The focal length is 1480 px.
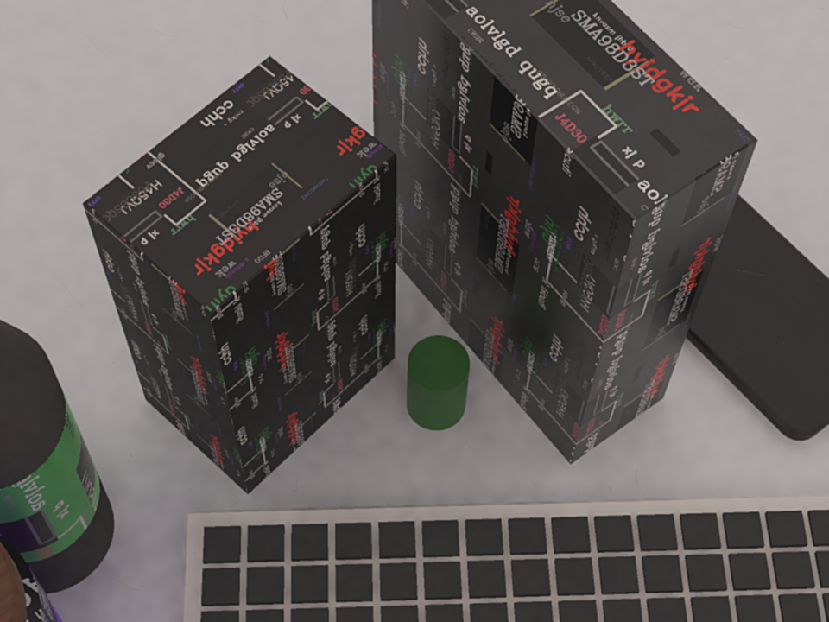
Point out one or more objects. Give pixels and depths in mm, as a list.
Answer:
- cylinder (437, 382): 655 mm

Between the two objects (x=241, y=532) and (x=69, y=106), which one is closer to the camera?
(x=241, y=532)

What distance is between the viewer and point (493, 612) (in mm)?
629

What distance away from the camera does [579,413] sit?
639 mm

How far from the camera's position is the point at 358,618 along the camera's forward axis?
627 millimetres

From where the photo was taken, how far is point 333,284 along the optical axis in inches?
23.43

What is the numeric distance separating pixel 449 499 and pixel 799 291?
7.92 inches

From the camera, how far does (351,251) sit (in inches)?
23.16

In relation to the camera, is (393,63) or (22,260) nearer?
(393,63)

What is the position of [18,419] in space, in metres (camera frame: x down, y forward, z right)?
(0.038, 0.526, -0.140)

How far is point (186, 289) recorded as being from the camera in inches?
20.93

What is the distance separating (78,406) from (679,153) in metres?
0.321

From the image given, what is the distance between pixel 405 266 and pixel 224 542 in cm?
16.6

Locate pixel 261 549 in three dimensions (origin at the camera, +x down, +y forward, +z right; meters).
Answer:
(0.103, 0.642, -0.066)

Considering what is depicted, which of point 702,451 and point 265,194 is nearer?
point 265,194

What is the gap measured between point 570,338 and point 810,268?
18.3 cm

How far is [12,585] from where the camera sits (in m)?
0.499

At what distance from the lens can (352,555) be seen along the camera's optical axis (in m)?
0.641
